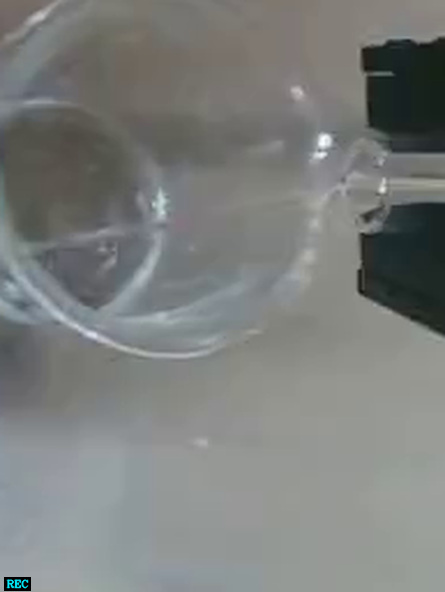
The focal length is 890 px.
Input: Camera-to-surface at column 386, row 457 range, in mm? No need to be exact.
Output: About 311 millimeters
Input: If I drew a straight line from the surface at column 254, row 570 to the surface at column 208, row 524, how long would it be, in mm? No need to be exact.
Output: About 20 millimeters
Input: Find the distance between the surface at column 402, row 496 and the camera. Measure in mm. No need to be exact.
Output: About 313 millimeters
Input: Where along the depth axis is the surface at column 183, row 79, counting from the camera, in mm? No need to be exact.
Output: About 284 millimeters
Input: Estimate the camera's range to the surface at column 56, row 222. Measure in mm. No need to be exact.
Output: About 264 millimeters
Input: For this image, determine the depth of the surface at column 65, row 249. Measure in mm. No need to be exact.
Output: About 266 millimeters
